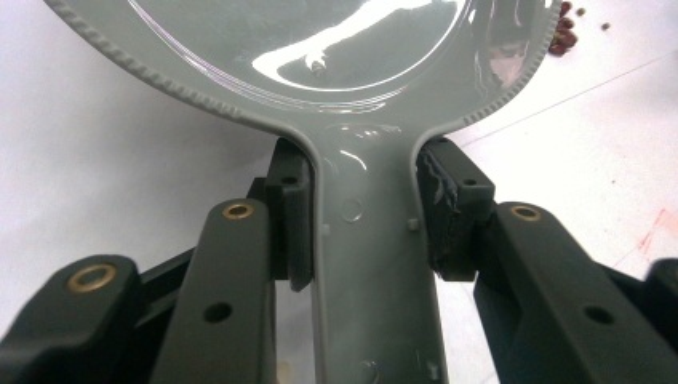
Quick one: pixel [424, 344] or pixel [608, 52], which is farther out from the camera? pixel [608, 52]
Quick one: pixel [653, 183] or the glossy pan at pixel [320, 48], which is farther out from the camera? pixel [653, 183]
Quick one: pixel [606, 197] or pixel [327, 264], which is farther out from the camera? pixel [606, 197]
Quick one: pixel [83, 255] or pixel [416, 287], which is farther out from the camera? pixel [83, 255]
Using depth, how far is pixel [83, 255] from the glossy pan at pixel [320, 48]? 10.8 cm
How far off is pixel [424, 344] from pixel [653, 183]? 22.5 cm
